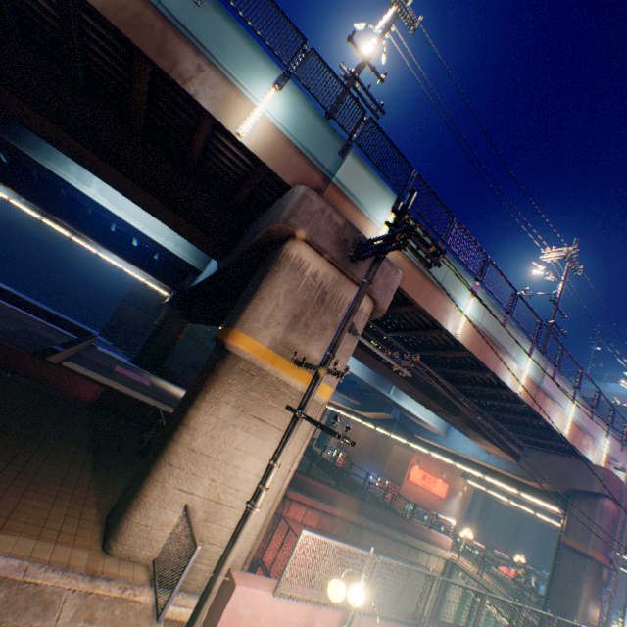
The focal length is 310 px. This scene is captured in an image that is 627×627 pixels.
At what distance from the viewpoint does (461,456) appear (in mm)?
24594

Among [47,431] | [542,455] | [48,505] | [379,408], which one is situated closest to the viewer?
[48,505]

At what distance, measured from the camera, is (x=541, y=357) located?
1523cm

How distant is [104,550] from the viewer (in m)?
6.05

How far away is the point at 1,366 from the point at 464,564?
30.5 m

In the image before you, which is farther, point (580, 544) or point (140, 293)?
point (140, 293)

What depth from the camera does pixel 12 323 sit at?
20.9m

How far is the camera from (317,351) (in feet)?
27.0

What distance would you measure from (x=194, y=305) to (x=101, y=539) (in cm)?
1889

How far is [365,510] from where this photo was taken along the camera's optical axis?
20578 millimetres

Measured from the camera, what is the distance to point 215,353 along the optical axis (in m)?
7.81

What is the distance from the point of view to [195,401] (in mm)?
6922

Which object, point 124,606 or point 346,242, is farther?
point 346,242

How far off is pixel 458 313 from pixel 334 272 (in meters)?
6.45

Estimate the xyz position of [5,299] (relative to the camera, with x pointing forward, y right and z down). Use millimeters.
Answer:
(28406, -27918, -1287)

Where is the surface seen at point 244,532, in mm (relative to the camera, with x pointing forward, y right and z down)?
(5445, -1200, 3803)

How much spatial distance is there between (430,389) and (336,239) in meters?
11.3

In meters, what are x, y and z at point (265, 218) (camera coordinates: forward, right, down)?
(9.29, -1.41, -2.80)

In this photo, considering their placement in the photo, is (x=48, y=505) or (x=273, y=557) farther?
(x=273, y=557)

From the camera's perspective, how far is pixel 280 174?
8.62 meters

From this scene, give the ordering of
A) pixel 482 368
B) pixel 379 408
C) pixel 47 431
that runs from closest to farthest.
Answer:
pixel 47 431, pixel 482 368, pixel 379 408

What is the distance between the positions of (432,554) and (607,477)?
13.1 metres

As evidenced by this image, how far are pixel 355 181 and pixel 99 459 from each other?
37.7ft
